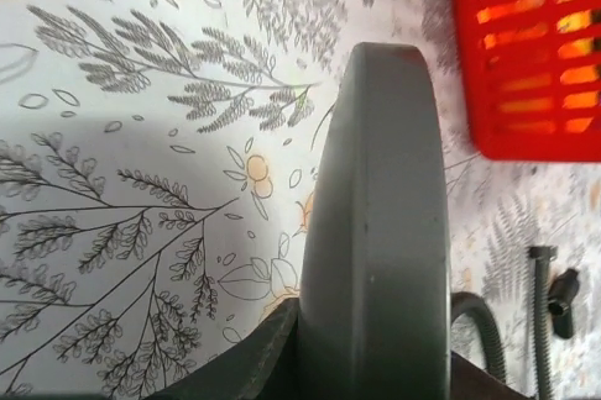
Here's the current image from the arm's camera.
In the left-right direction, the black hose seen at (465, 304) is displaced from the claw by 7.6 cm right.
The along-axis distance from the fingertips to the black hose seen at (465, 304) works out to 10.0 cm.
